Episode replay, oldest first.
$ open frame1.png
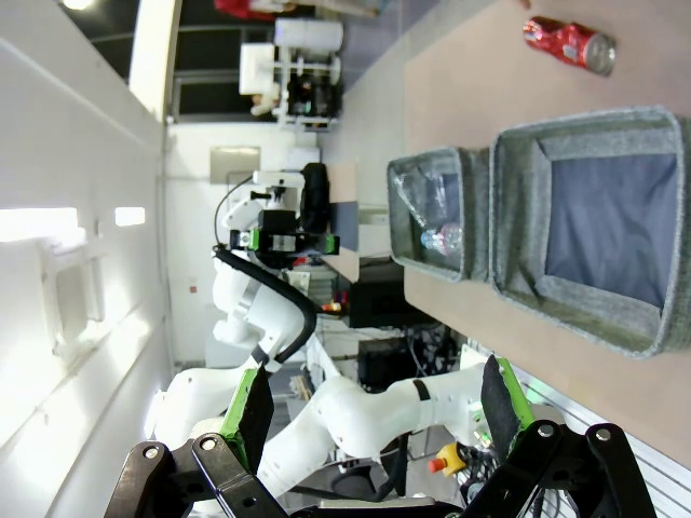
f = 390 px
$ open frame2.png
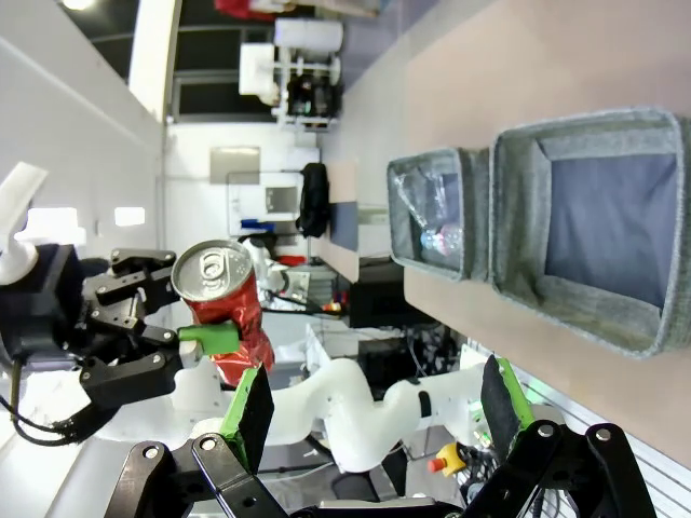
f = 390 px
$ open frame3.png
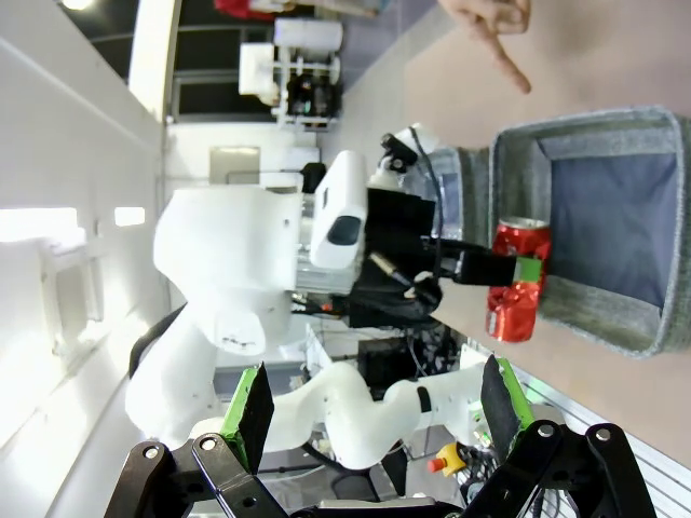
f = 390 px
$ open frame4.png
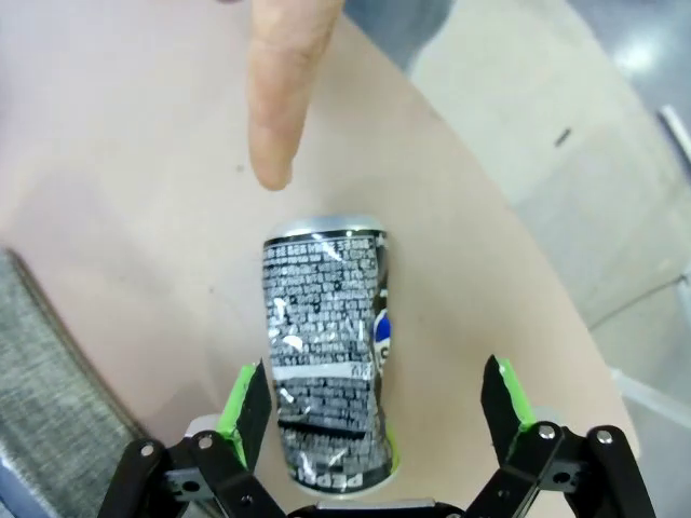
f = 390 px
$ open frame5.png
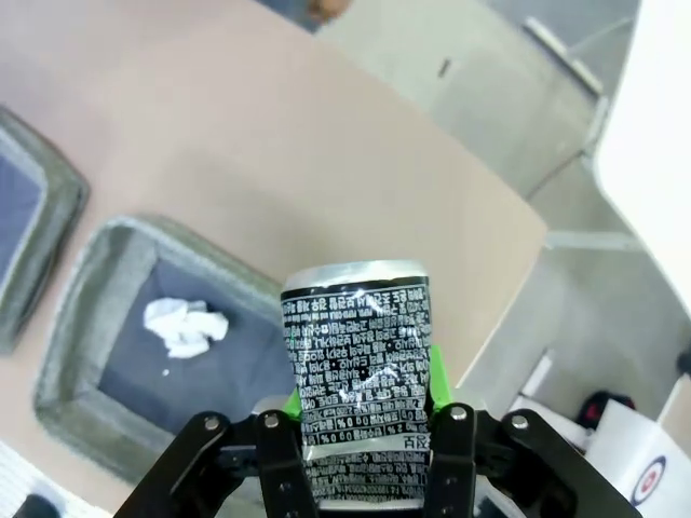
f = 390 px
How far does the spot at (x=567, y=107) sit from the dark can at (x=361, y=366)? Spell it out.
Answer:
One hundred seventy-seven centimetres.
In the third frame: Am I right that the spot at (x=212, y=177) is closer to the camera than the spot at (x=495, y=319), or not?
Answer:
No.
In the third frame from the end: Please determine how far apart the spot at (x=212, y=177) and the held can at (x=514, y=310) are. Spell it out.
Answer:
Five hundred forty-nine centimetres.
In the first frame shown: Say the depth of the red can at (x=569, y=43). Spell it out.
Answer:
Thirty-five centimetres.
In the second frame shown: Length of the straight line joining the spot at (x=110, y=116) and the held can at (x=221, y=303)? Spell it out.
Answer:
Three hundred seventy-five centimetres.
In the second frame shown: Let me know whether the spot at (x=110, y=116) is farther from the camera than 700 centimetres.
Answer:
No.
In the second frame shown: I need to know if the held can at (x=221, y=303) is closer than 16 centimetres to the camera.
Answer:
No.
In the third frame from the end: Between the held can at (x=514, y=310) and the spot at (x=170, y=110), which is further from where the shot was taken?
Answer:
The spot at (x=170, y=110).
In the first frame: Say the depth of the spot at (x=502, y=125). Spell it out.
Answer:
Fifty-seven centimetres.
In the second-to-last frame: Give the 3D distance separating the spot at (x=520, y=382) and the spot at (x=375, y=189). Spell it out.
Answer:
Thirteen centimetres.
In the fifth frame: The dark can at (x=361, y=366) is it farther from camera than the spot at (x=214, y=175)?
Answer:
No.
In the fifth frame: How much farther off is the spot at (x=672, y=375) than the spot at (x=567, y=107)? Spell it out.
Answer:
Thirty-five centimetres.
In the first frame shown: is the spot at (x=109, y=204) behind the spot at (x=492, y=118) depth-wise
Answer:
Yes.
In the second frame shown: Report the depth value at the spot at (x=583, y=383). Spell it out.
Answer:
Forty-three centimetres.
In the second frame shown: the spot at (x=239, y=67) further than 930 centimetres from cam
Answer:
No.
